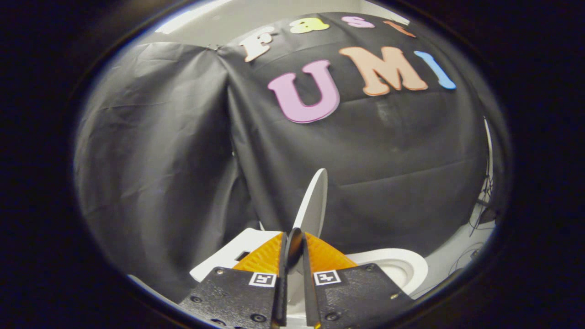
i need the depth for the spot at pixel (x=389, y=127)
445mm
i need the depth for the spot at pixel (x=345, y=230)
579mm
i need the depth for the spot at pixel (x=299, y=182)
605mm
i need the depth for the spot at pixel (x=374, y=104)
448mm
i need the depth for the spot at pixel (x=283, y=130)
618mm
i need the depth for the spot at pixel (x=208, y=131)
562mm
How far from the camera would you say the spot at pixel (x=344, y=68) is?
452mm
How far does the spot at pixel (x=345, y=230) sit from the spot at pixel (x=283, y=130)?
579mm
